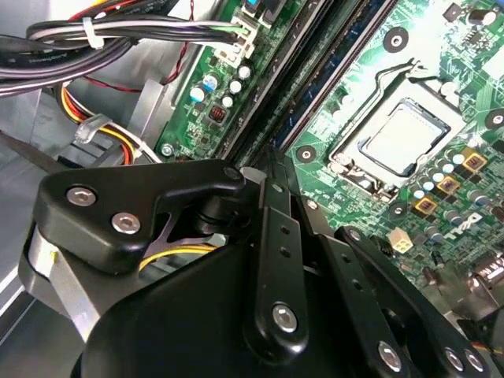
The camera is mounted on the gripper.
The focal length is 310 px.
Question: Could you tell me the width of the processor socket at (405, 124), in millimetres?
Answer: 70 mm

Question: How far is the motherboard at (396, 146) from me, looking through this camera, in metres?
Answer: 0.18 m

